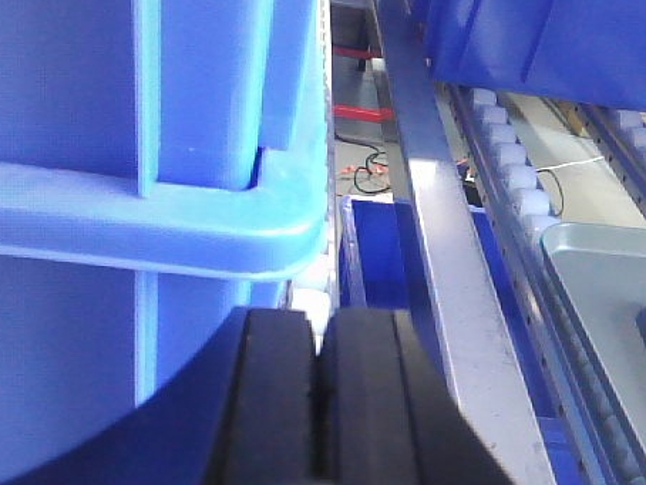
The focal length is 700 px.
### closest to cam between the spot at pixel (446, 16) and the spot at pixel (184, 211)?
spot at pixel (184, 211)

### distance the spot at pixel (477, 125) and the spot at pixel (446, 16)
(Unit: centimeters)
10.6

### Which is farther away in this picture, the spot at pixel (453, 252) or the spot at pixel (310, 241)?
spot at pixel (453, 252)

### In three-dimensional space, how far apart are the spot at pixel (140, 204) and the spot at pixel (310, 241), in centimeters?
4.5

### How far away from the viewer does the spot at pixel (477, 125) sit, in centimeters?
65.7

